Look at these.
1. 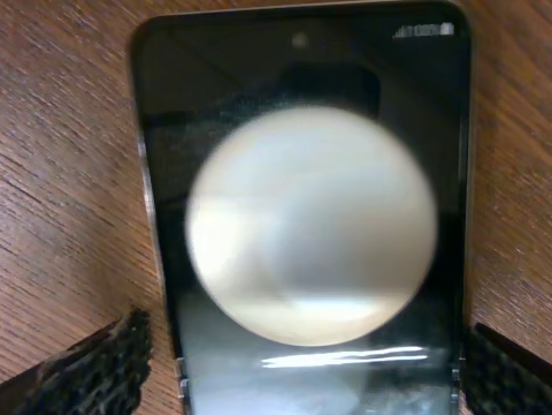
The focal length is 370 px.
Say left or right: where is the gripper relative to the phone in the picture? left
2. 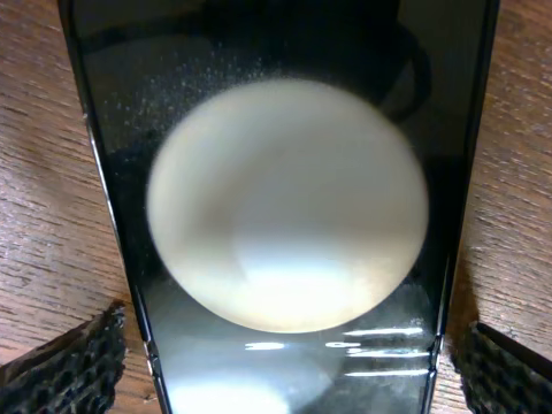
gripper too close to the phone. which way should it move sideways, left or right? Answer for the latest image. right
